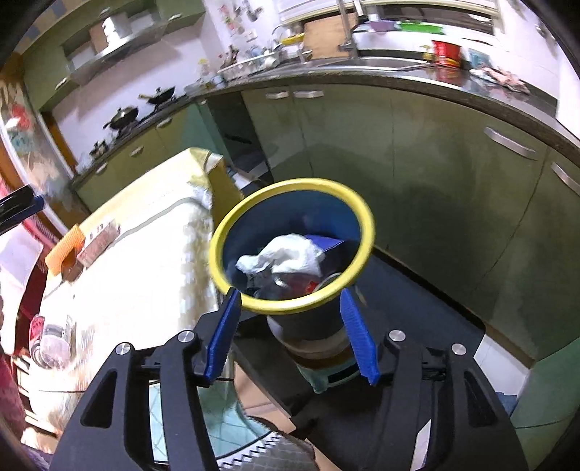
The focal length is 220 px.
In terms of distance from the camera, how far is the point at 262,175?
1.472 metres

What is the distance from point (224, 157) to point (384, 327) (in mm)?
2037

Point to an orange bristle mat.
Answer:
[63, 249]

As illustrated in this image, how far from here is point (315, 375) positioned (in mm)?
519

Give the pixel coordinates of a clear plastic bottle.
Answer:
[50,344]

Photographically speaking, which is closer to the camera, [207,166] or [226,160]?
[207,166]

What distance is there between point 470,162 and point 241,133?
1.257m

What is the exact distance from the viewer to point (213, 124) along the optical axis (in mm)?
1530

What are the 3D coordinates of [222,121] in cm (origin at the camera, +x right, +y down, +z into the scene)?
(-45.6, -82.4, 136.5)

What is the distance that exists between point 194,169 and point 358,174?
54.8 cm

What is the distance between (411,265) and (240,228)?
733mm

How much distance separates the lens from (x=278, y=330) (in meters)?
0.464

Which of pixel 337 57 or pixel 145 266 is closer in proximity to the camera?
pixel 145 266

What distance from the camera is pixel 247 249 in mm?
396

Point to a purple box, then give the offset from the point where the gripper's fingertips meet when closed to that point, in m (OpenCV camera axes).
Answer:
[332,244], offset (0.076, -0.027, 0.256)

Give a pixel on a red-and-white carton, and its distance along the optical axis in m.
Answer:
(99, 240), 0.328 m

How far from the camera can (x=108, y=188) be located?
138.5 cm

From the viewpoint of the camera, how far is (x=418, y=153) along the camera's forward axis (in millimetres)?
482

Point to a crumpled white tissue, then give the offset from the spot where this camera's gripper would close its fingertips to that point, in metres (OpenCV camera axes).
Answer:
[286, 255], offset (-0.004, -0.013, 0.193)

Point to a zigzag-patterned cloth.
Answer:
(263,449)

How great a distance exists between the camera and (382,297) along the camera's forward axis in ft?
2.862

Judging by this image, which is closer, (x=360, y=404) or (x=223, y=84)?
(x=360, y=404)

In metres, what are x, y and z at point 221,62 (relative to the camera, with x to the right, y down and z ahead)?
(-0.608, -1.623, 1.508)
